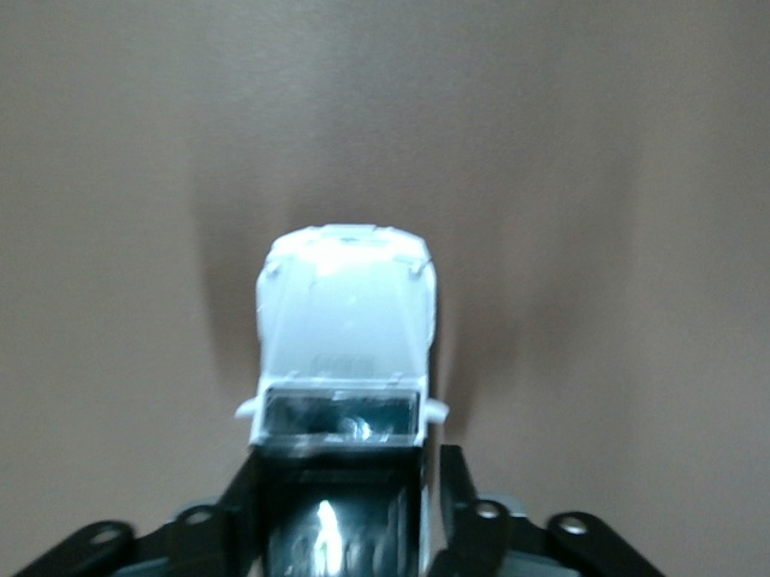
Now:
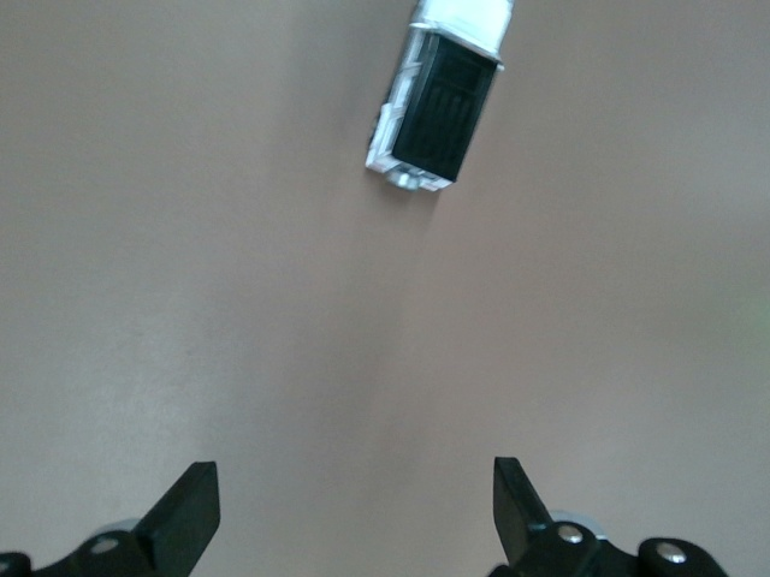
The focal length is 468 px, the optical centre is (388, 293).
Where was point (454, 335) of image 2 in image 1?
[592, 324]
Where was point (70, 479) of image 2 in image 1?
out of view
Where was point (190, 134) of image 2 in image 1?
out of view
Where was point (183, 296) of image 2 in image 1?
[47, 379]
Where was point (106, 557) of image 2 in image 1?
on the gripper
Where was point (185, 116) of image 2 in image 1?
out of view
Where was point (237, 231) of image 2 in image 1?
[92, 235]
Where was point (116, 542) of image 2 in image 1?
on the gripper
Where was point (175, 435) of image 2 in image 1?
out of view
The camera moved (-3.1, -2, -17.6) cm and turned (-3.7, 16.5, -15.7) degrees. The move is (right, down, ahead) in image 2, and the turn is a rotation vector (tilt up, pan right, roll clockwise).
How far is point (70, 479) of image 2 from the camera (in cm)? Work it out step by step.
In image 1: out of view, so can't triangulate
Depth by eye: about 31.4 cm
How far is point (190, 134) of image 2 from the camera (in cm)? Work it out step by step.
In image 1: out of view, so can't triangulate
Depth by eye: about 27.2 cm
